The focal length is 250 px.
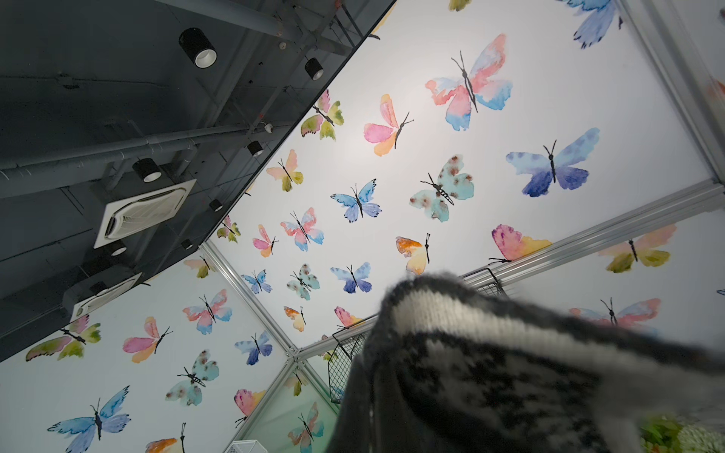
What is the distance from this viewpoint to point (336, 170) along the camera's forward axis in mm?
626

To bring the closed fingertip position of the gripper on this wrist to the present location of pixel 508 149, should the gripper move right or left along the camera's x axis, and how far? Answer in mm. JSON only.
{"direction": "right", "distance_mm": 277}

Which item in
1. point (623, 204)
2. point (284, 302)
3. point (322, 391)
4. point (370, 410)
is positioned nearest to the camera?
point (370, 410)

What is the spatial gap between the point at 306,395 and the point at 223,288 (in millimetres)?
512

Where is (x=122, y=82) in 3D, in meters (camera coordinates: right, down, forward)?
(-2.042, -1.126, 2.133)

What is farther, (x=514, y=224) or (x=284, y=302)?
(x=284, y=302)

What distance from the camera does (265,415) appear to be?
0.886 metres

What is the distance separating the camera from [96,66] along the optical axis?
1905mm

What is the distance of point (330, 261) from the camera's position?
75.3 cm

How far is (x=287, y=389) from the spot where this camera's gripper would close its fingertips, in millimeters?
1068

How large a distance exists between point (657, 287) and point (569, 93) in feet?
1.274

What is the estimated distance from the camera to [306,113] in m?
0.590

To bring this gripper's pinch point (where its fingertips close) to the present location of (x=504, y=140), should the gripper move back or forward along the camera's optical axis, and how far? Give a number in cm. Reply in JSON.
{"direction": "forward", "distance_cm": 38.8}

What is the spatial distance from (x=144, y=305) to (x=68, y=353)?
0.169 m

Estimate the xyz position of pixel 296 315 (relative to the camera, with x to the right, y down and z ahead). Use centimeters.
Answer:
(-24.6, 30.5, 91.6)

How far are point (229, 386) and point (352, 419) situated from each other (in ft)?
3.318

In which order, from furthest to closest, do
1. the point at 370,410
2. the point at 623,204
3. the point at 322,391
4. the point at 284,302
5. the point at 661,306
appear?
1. the point at 322,391
2. the point at 284,302
3. the point at 661,306
4. the point at 623,204
5. the point at 370,410

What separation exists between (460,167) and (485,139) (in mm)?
65

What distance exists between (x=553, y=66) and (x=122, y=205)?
10.502 ft

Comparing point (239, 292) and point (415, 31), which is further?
point (239, 292)

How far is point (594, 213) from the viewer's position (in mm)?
474

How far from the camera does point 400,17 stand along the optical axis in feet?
1.524

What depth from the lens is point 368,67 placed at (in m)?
0.513

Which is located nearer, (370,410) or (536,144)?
(370,410)

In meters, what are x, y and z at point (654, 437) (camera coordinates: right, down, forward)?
(0.441, 0.301, 0.383)

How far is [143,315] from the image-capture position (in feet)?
2.486

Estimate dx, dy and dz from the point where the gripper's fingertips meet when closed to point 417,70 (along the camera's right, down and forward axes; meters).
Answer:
(0.103, -0.329, 0.393)
